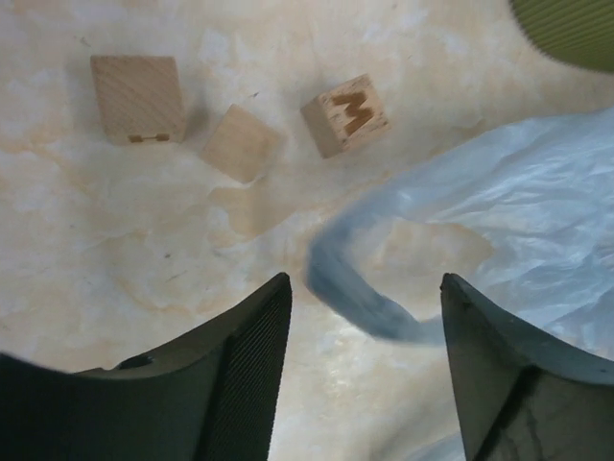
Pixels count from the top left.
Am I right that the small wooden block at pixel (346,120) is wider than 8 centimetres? no
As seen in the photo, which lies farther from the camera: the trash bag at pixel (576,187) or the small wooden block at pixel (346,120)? Farther: the trash bag
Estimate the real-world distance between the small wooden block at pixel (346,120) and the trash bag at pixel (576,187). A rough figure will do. 15 centimetres or so.
